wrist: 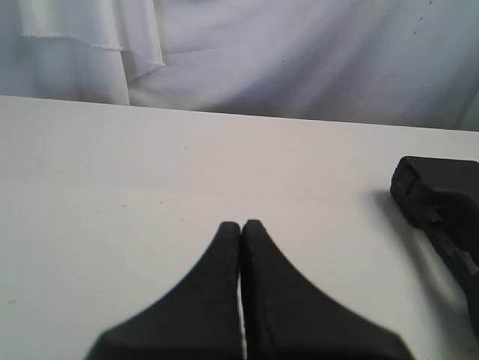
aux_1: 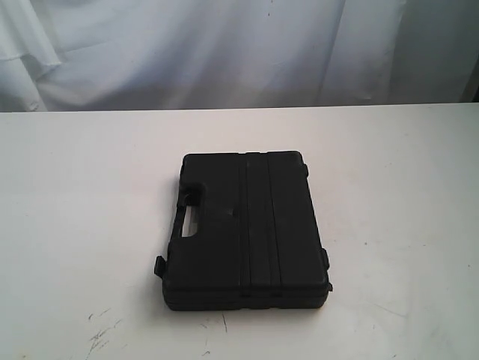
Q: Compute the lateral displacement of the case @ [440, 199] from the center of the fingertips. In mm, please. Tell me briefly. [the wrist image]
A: 222 millimeters right to line up with the case @ [440, 199].
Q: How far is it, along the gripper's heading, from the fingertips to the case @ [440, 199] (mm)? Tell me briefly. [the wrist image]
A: Looks like 270 millimeters.
